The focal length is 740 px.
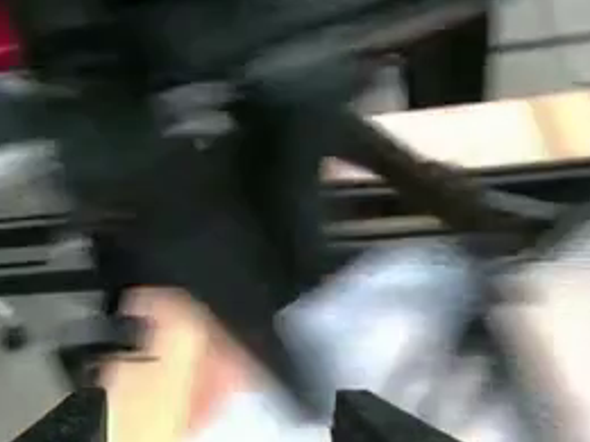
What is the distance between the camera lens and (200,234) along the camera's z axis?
16.1cm

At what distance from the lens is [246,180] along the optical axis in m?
0.169

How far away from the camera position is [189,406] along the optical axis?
403mm

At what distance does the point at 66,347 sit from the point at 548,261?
0.295 metres

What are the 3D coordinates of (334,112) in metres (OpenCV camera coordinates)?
(0.008, -0.023, 0.164)

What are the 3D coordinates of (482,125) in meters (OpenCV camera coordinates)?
(0.136, -0.070, 0.598)

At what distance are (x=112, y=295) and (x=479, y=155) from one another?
11.07 inches

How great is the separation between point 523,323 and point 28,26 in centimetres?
34.2

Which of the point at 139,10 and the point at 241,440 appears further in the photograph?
the point at 241,440

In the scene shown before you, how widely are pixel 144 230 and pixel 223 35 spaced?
0.141 feet

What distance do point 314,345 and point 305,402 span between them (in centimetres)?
1.4

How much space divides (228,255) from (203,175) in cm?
2.0

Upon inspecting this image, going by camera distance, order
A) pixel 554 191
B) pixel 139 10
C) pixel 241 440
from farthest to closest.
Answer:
pixel 554 191 → pixel 241 440 → pixel 139 10

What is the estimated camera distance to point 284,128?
16.1 cm

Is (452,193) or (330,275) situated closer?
(330,275)

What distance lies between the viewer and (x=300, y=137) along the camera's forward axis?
0.163 m

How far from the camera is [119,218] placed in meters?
0.151

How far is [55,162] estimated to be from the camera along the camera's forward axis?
14.8cm

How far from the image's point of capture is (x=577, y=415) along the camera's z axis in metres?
0.373

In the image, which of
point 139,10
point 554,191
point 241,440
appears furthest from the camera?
point 554,191

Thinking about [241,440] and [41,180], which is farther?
[241,440]

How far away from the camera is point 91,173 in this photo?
14.6cm

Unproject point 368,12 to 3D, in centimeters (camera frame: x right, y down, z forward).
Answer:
(1.5, -4.4, 16.7)
